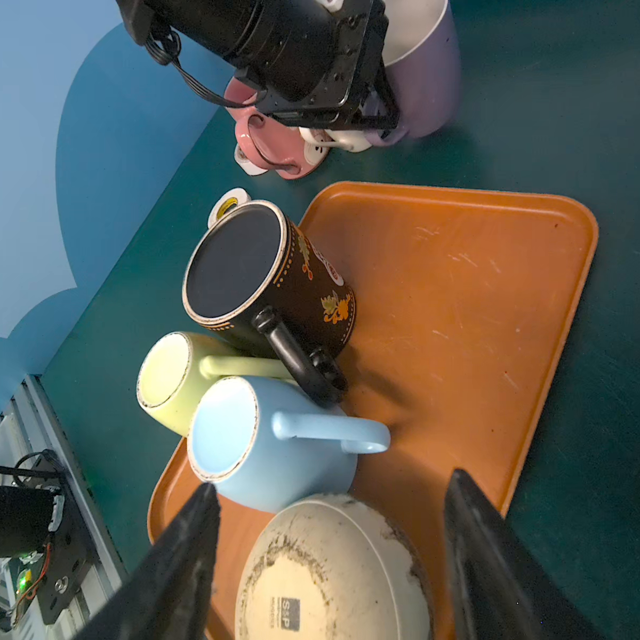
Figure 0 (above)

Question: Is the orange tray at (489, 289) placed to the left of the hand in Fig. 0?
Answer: No

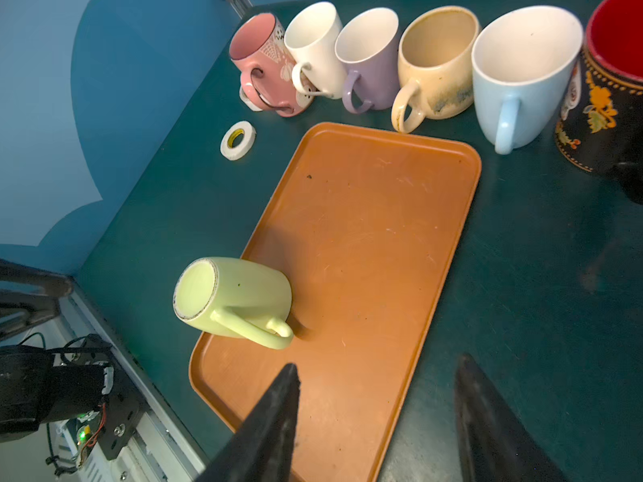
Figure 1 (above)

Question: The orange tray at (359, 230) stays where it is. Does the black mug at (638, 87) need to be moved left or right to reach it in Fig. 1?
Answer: left

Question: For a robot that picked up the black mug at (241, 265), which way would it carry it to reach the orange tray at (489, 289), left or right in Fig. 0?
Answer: right

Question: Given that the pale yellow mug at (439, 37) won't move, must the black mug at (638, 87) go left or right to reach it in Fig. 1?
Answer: left

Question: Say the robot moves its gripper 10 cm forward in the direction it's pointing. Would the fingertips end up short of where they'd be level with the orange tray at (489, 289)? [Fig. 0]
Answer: Yes

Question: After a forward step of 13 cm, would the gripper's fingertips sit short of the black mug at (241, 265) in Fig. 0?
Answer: Yes

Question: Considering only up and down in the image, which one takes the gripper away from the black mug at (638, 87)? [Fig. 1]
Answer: down

